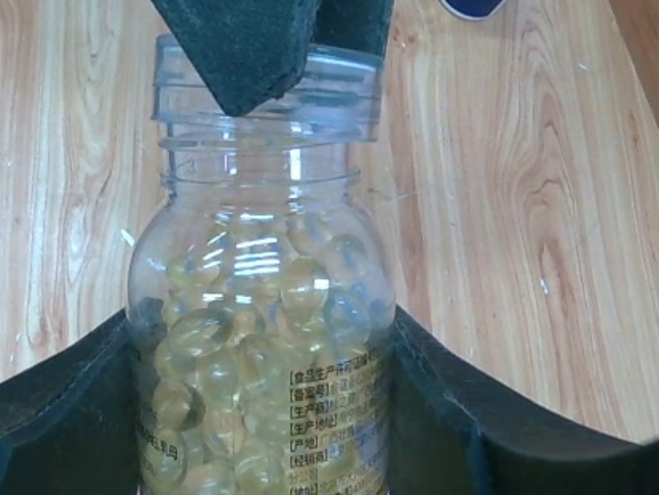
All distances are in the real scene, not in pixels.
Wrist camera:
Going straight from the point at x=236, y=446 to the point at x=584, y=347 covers 33.8 cm.
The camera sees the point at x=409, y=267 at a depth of 37.1 cm.
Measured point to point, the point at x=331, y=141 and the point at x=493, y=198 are 31.2 cm apart.
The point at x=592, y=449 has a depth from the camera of 6.3 cm.
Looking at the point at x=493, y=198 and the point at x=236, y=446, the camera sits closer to the point at x=236, y=446.
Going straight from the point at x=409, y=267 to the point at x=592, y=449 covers 30.9 cm.
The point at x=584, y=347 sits 39.3 cm from the camera.
